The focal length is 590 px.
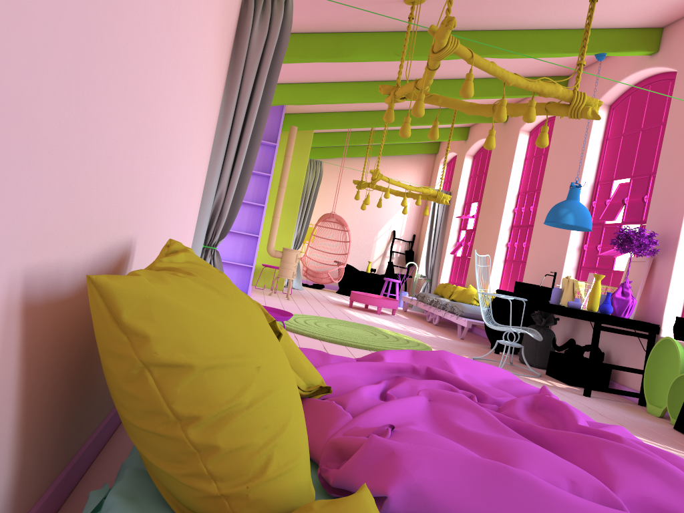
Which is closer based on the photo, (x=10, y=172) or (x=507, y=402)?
(x=10, y=172)

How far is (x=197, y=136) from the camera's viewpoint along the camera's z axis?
3.34m

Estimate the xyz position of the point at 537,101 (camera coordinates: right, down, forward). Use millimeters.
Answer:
(3183, -2642, 9651)

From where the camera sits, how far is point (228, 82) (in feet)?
14.4

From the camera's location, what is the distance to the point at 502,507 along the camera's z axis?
1.55m

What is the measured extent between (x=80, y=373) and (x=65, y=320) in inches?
12.5

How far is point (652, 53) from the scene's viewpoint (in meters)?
6.78

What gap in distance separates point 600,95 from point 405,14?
343cm

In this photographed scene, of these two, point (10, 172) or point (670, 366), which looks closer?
point (10, 172)

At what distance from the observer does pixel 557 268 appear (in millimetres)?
8017

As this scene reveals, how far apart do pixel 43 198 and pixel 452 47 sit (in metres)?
3.49

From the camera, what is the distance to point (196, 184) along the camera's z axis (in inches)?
148

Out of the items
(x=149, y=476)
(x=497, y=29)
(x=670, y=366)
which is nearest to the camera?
(x=149, y=476)

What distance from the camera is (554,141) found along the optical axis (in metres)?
8.79

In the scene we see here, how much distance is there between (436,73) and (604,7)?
255 cm

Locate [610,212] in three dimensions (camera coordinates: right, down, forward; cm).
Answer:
(333, -63, 733)

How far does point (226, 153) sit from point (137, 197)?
2406mm

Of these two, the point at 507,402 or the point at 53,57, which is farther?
the point at 507,402

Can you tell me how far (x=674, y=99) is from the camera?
6307 mm

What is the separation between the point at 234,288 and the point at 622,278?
5867 mm

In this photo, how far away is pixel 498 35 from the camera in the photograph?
6.44m

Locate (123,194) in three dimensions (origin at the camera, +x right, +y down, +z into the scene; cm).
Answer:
(-67, -21, 182)

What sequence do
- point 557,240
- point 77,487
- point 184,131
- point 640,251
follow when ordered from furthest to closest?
point 557,240, point 640,251, point 184,131, point 77,487
